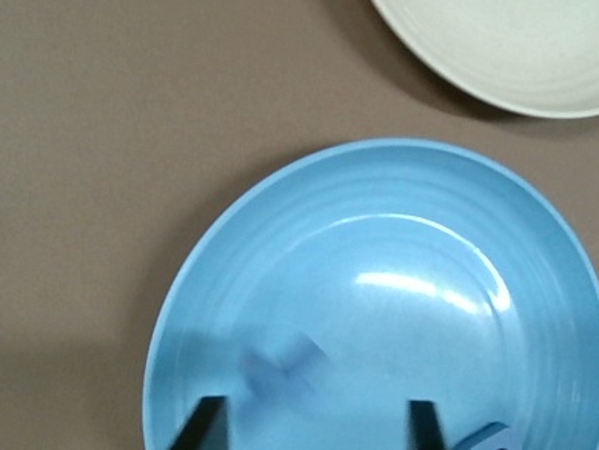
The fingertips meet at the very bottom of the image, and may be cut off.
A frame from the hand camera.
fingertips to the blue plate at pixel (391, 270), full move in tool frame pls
In gripper coordinates, the offset from the fingertips to the blue plate at pixel (391, 270) is 2.6 centimeters to the right, 3.3 centimeters up and 9.8 centimeters forward.
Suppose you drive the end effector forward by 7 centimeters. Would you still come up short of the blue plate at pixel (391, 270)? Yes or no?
Yes.
